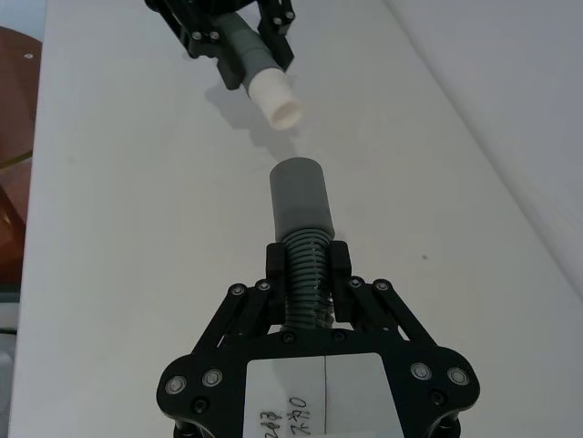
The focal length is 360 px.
camera range to the surface at (149, 313): 25.9 cm
farther of the surface at (284, 27) and the surface at (512, 261): the surface at (512, 261)
measured distance the surface at (280, 178) to the sleeve near (300, 194): 1.6 cm
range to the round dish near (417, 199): no round dish in view
